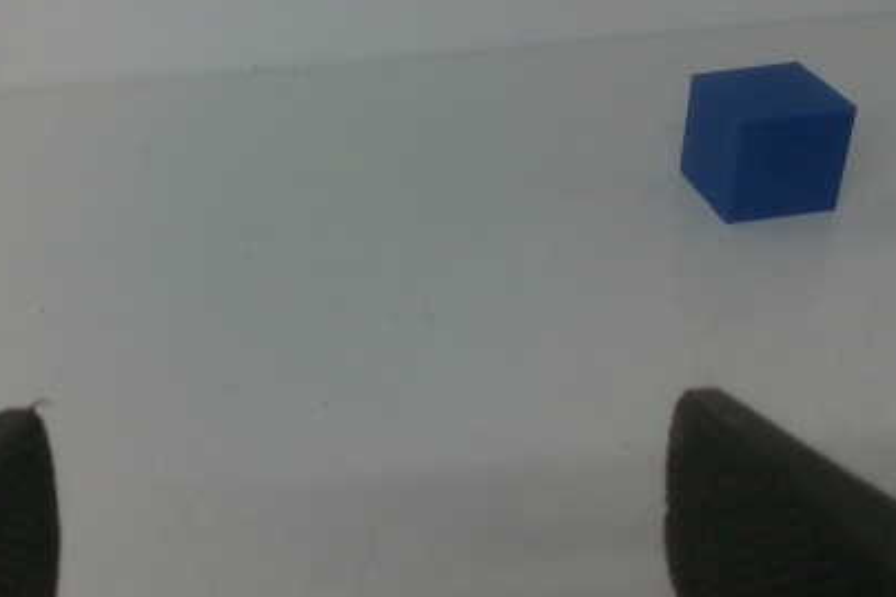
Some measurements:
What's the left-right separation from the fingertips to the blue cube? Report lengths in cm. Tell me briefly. 17.5 cm right or so.
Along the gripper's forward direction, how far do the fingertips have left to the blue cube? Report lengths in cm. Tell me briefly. Around 29.6 cm to go.
